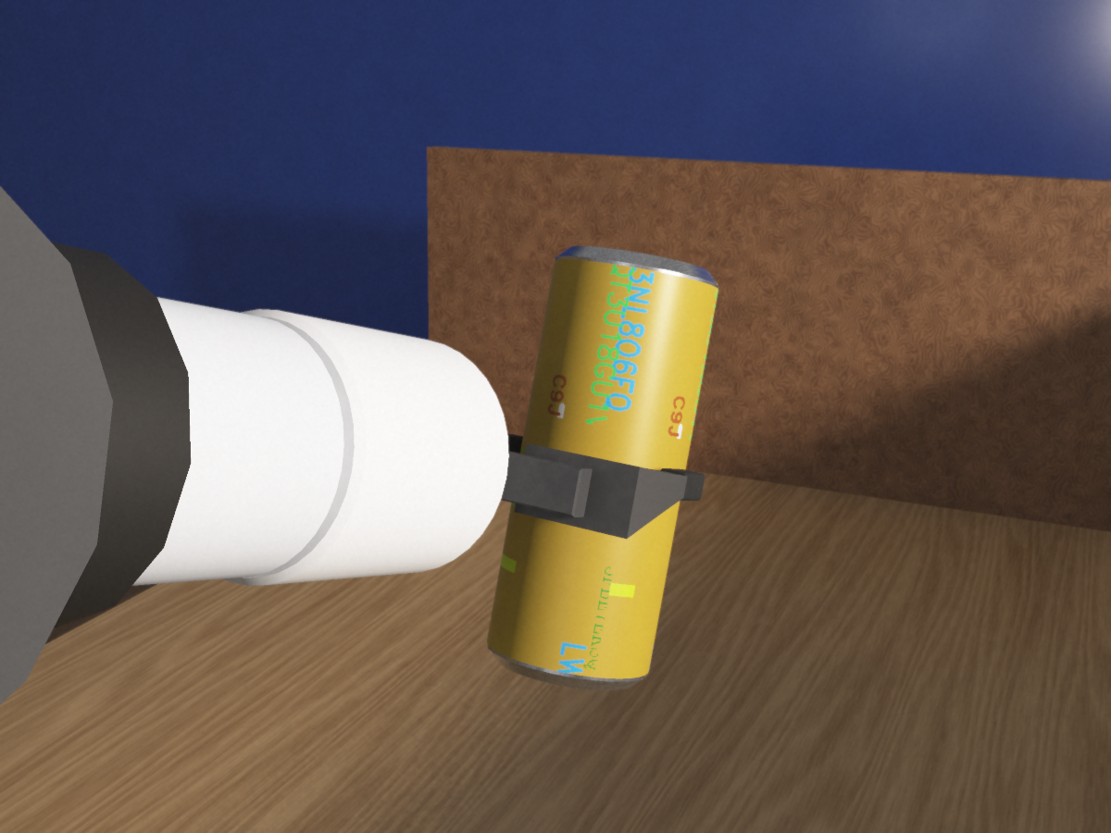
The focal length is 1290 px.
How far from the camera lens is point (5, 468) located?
157 mm

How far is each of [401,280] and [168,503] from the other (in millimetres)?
3266

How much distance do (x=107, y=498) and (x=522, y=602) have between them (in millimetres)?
213

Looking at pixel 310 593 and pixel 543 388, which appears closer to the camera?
pixel 543 388

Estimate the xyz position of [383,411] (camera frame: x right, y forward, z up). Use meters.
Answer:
(-0.035, 0.262, 0.001)

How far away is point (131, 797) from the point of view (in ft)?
2.922

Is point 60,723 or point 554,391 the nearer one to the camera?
point 554,391

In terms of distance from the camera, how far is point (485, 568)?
129.4 centimetres

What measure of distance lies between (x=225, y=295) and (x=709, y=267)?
2.356 m

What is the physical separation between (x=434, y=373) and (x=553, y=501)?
41mm

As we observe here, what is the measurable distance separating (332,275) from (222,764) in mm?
2659

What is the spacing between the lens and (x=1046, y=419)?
142.4 centimetres

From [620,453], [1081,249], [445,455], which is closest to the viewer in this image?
[445,455]

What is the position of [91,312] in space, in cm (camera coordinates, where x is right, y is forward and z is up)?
(-7.1, 19.7, 1.6)

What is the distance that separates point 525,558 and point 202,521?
0.182 metres

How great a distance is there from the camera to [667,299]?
0.387 m

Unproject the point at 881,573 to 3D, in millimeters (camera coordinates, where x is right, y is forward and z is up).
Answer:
(330, 1300, -159)

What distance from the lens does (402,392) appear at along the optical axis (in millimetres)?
270

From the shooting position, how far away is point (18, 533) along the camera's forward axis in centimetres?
16.0

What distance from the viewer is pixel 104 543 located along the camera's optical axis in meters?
0.197

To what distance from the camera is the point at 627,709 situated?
1022 millimetres

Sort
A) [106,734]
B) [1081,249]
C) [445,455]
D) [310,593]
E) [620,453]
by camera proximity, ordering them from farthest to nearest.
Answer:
[1081,249] > [310,593] > [106,734] > [620,453] > [445,455]

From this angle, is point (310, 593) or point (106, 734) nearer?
point (106, 734)
